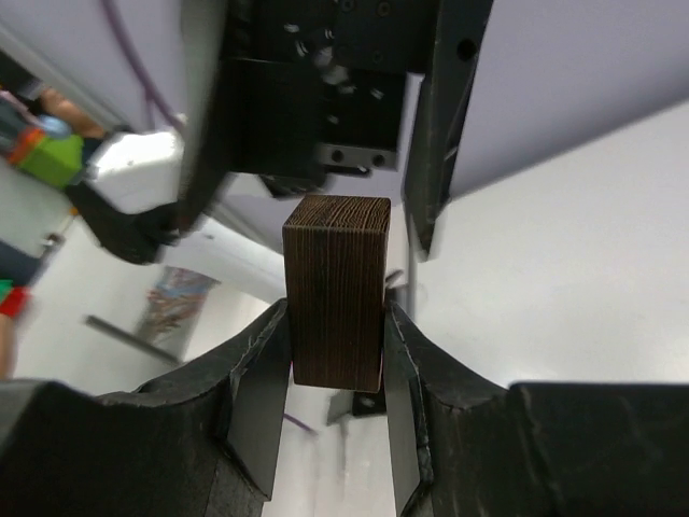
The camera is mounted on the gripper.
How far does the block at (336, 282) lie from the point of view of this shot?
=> Approximately 0.123m.
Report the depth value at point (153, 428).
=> Looks like 0.049m.
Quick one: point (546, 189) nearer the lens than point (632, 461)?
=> no
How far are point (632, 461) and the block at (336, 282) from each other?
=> Somewhere around 0.097m.
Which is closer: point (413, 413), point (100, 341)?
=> point (413, 413)
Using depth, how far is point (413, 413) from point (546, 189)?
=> Roughly 0.626m in a straight line.
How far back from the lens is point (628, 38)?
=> It's roughly 0.548m from the lens.
